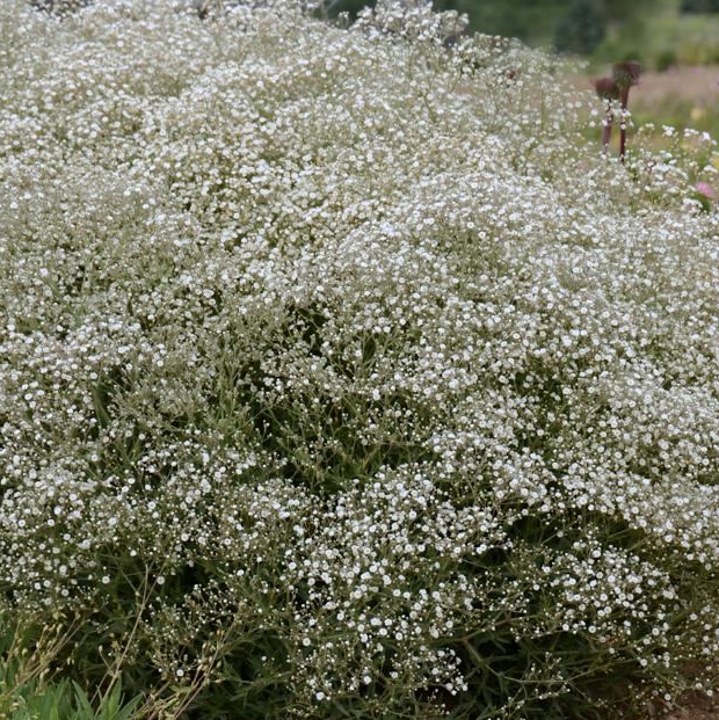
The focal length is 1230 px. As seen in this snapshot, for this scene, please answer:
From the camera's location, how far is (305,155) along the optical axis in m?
6.08

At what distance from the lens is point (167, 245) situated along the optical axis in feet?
17.8

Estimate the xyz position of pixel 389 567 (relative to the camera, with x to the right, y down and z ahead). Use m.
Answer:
(0.11, 0.78, 4.65)

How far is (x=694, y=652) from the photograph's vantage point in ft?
16.4

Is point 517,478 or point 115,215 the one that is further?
point 115,215

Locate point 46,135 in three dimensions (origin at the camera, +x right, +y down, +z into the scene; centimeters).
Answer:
(-163, -117, 640)

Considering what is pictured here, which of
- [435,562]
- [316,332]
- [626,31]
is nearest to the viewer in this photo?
[435,562]

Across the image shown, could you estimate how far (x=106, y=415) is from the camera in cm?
520

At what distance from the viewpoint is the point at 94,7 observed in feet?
25.9

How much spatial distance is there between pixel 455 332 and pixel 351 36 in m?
2.61

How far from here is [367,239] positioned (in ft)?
16.9

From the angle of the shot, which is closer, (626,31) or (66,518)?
(66,518)

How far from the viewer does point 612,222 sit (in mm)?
5845

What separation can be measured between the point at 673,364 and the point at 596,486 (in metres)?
0.91

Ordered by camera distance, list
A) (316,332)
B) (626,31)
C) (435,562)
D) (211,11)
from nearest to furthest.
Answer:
(435,562), (316,332), (211,11), (626,31)

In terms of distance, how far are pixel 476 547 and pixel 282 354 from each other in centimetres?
109

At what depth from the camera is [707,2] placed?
60.2 m

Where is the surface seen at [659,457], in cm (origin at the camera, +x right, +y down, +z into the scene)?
(125, 41, 510)

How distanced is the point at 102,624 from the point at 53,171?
2.35 m

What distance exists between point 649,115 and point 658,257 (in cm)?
1826

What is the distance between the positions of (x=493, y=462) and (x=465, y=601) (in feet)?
2.04

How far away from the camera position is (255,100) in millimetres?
6481
